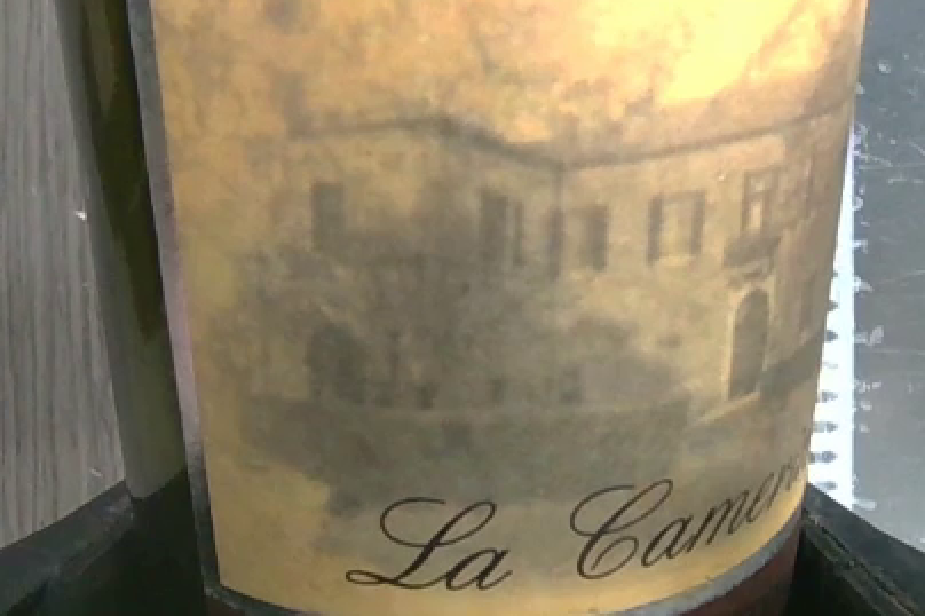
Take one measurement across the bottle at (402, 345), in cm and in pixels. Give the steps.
Physical span ≈ 6.1 cm
Edges: (108, 345), (820, 345)
Span in pixels = 820 − 108 = 712 px
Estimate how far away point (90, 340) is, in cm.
26.9
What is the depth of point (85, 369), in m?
0.268
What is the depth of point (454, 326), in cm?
6.8
